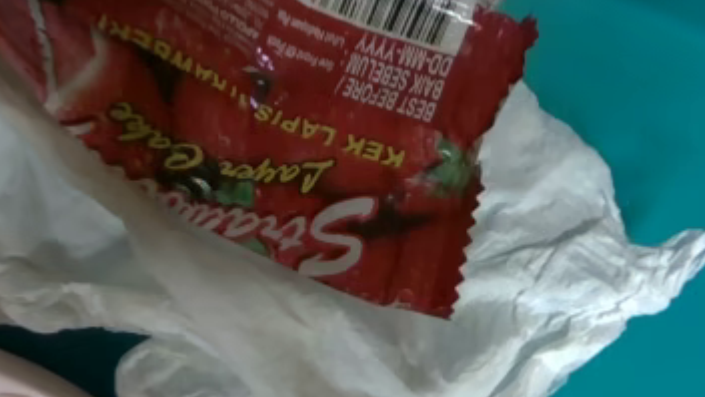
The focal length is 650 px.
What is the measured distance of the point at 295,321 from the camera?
0.106 meters

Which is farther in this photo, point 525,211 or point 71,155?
point 525,211

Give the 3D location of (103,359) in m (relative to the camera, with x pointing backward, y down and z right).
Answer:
(-0.135, 0.034, -0.053)

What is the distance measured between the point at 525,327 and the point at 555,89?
0.052 m

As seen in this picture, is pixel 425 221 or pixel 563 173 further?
pixel 563 173

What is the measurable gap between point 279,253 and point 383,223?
0.058 ft

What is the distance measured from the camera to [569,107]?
0.476 ft

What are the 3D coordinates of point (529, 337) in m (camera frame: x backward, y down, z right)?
(-0.132, 0.028, 0.035)

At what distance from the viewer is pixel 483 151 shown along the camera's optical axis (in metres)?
0.126

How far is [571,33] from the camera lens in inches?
5.53

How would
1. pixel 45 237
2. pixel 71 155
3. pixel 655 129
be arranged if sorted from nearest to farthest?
pixel 71 155, pixel 45 237, pixel 655 129

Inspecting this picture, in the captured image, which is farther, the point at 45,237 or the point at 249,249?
the point at 45,237

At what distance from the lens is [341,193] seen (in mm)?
107

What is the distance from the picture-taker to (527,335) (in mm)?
131

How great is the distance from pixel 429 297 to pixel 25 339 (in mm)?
87

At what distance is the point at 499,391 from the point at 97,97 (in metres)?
0.093

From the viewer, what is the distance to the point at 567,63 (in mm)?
142

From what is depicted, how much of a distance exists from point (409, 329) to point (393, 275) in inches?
0.85

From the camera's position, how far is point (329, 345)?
11.1 centimetres

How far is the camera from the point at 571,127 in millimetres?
147

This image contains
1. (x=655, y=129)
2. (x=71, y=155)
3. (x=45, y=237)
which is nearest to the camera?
(x=71, y=155)

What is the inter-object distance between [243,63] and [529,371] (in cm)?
8.1

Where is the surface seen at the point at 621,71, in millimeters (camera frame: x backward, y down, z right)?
(-145, -28, 58)
